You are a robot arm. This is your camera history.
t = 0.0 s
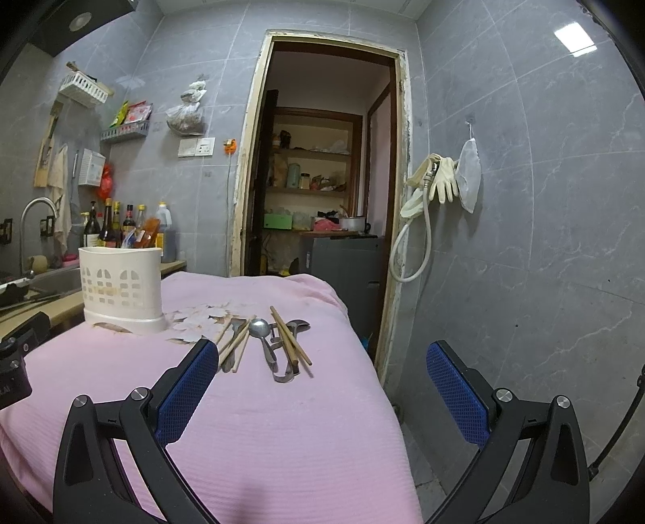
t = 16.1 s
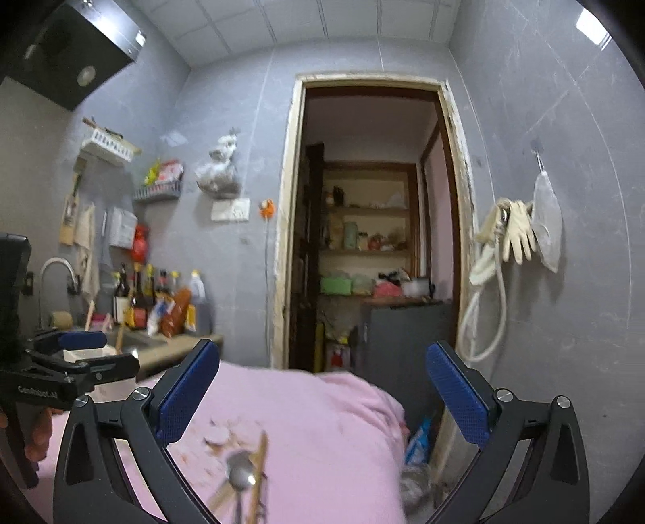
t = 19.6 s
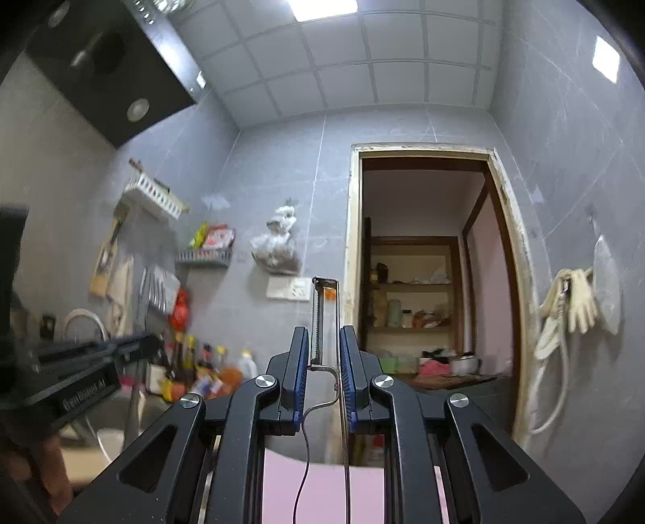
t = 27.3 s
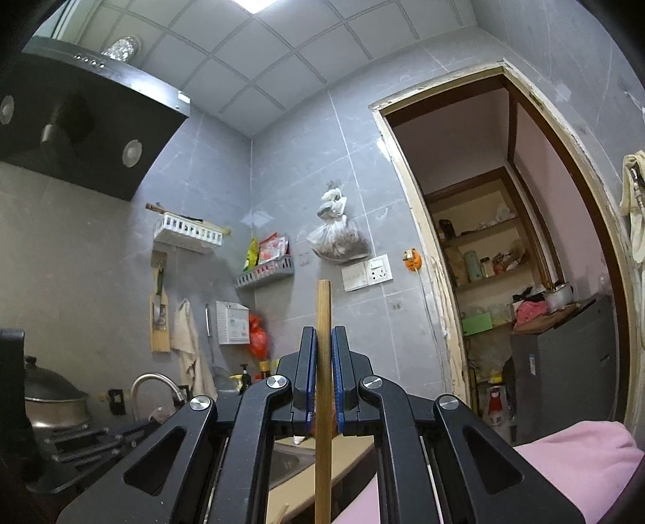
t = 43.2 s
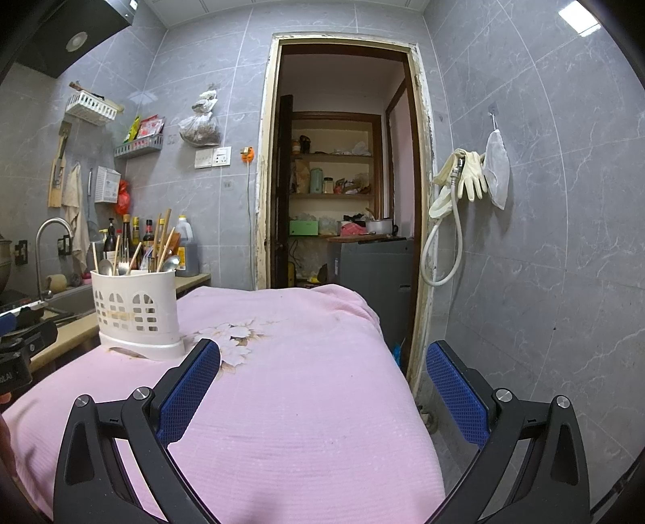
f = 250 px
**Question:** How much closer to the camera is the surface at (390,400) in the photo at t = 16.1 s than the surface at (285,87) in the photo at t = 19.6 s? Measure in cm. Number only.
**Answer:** 66.2

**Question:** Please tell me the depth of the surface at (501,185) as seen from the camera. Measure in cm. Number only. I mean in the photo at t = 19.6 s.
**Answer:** 87.4

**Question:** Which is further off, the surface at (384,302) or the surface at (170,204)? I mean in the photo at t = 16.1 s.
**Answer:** surface at (384,302)

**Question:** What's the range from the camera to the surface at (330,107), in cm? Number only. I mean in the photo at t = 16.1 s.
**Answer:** 162.0

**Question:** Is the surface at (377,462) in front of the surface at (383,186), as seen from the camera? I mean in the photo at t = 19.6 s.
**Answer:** yes

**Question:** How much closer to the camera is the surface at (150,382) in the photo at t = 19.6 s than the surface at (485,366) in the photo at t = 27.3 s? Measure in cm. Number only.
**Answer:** 83.1

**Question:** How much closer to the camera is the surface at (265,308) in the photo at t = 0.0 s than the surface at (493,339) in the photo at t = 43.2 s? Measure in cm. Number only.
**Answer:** 17.0

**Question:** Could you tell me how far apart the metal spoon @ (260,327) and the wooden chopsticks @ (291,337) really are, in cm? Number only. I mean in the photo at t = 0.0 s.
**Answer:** 7.3

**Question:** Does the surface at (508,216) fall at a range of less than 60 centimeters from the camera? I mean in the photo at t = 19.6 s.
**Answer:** no

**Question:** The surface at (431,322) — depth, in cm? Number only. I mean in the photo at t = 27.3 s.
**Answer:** 67.7

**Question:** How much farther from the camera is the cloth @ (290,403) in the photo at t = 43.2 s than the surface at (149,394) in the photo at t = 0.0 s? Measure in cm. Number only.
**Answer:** 18.0

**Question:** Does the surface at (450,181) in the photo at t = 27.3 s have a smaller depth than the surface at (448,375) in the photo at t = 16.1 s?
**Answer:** no

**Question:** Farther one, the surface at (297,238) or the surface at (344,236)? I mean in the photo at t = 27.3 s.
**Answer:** surface at (297,238)

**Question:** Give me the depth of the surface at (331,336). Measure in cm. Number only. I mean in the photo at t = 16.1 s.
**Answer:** 212.5

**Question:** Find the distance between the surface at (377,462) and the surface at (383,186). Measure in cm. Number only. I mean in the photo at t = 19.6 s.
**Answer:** 208.6

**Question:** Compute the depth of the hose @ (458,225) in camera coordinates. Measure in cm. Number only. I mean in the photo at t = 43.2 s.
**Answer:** 83.2

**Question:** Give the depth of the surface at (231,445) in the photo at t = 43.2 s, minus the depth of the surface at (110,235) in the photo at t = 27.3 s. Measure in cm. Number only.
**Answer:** -43.4

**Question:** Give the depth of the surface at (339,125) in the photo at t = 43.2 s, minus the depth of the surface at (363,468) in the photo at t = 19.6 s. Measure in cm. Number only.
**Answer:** 174.0

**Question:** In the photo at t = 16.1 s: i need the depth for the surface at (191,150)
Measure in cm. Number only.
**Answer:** 100.8

